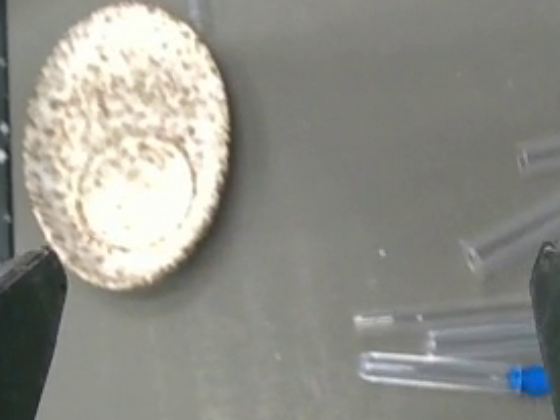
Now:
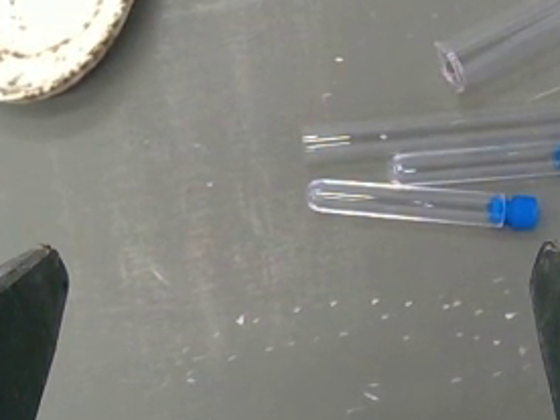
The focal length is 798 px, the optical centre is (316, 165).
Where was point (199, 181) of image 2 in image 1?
[269, 354]
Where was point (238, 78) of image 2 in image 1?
[300, 268]
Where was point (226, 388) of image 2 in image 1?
out of view
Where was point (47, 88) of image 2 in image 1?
[148, 277]
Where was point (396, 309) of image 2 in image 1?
out of view
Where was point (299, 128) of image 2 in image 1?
[350, 310]
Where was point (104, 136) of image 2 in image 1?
[192, 317]
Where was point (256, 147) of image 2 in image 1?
[315, 325]
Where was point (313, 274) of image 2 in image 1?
out of view
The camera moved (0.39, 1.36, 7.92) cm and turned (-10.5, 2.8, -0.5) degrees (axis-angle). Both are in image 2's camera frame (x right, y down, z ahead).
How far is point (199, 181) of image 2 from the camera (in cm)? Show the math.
In image 1: (269, 354)
Lens distortion: small
Without the rotation = (269, 354) rotated by (10.5, -2.8, 0.5) degrees = (230, 204)
Disparity in x = 230 - 199 = 31 px
Pixels from centre = 230 - 316 = -86 px
Depth = (focal length * move right - pixels from centre * move ahead) / disparity = (798 * 0.39 - (-86) * 7.92) / 31 = (311.22 - (-681.12)) / 31 = 992.34 / 31 = 32.0 cm
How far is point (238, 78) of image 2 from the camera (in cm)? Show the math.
In image 1: (300, 268)
Lens distortion: small
Without the rotation = (300, 268) rotated by (10.5, -2.8, 0.5) degrees = (261, 121)
Disparity in y = 121 - 78 = 43 px
Pixels from centre = 121 - 165 = -44 px
Depth = (focal length * move down - pixels from centre * move ahead) / disparity = (798 * 1.36 - (-44) * 7.92) / 43 = (1085.28 - (-348.48)) / 43 = 1433.76 / 43 = 33.3 cm
